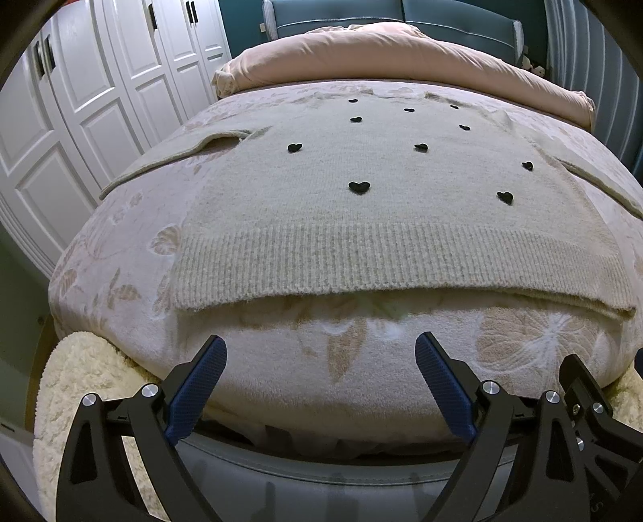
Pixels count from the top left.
Which of the spot at pixel (249,348) or the spot at pixel (152,209) is the shorter distance from the camera?

The spot at pixel (249,348)

From where this photo was taken, how far away is the spot at pixel (388,147)?

11 inches

Work out how far the spot at pixel (498,107) is from the camera's viewpoint.

18 inches

What's the range from the camera to the spot at pixel (276,112)?

16 inches

Is the separation between the spot at pixel (344,318) and the camera under 4.7 inches?

Nope

the camera and the spot at pixel (346,255) more than 5 inches apart?

Yep

